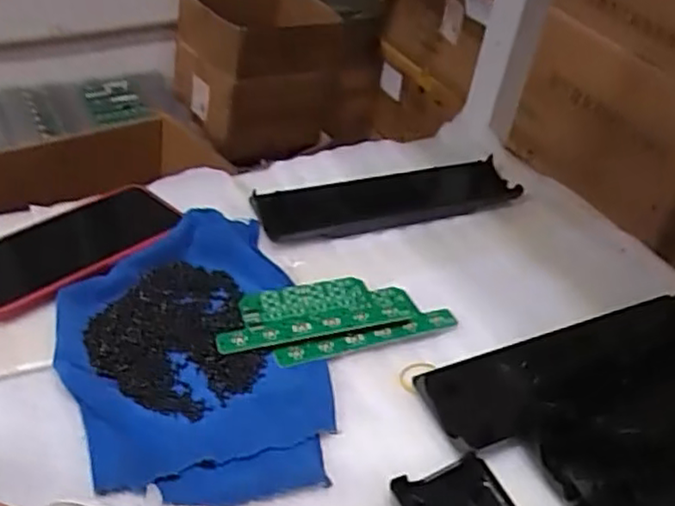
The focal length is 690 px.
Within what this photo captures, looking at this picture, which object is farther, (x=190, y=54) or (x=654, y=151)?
(x=190, y=54)

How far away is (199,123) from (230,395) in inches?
56.56

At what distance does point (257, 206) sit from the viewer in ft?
1.96

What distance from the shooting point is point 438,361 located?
48.2 cm

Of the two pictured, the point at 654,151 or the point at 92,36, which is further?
the point at 92,36

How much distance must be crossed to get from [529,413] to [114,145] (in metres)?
0.87

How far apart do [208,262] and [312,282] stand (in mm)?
80

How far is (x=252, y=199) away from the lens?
23.35 inches

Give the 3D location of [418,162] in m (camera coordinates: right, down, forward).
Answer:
(0.079, -0.089, 0.678)

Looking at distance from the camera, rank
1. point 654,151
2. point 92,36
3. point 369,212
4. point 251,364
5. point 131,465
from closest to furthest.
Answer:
point 131,465, point 251,364, point 369,212, point 654,151, point 92,36

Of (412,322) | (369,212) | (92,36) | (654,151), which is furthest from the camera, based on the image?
(92,36)

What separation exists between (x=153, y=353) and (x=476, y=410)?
0.21 metres

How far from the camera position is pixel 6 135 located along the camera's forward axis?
1579 millimetres

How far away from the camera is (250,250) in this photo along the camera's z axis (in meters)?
0.54

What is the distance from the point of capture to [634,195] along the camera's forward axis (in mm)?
1409

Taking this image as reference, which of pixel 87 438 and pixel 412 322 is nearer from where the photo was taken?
pixel 87 438

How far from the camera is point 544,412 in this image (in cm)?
41.9

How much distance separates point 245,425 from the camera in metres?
0.42

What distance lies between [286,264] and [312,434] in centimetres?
16.2

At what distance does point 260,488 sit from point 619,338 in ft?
0.87

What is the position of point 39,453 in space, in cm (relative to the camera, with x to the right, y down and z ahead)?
(-17.0, 11.5, 39.5)

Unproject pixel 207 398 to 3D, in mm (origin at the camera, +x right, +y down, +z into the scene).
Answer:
(-82, 92, 437)

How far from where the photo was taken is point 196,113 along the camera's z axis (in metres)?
1.76
